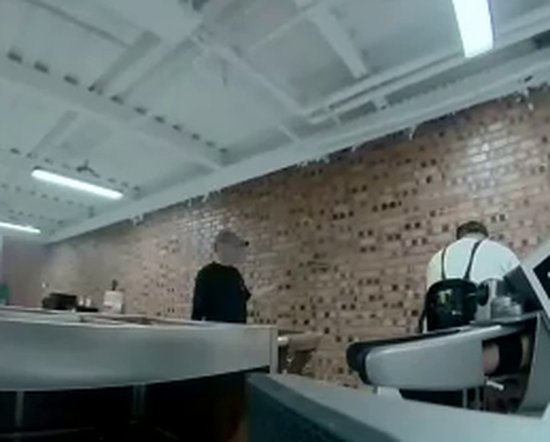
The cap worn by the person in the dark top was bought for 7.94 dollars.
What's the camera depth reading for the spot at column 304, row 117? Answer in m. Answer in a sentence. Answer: The range from the camera to the spot at column 304, row 117 is 2.96 metres.
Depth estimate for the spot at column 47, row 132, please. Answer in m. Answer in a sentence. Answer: The scene depth at the spot at column 47, row 132 is 2.86 metres.
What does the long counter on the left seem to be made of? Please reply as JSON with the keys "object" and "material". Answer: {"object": "long counter on the left", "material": "metal"}
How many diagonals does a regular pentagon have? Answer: A regular pentagon has five diagonals.
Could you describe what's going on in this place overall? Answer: Two people are standing in an indoor work area, one in a dark top and a cap and the other in a white shirt with dark straps, seen from behind. There are counters and equipment in the foreground, with a patterned wall behind them. Bright lights hang from a pale ceiling with exposed beams.
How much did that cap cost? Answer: The cap cost 7.94 dollars.
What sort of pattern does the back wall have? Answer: Dark bricks scattered among lighter ones
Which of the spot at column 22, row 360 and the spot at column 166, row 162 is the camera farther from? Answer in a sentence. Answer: Between the spot at column 22, row 360 and the spot at column 166, row 162, the object deeper in the scene is the spot at column 166, row 162.
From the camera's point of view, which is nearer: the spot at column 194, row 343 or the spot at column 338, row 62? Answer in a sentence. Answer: For the spot at column 194, row 343 versus the spot at column 338, row 62, closer to the camera is the spot at column 194, row 343.
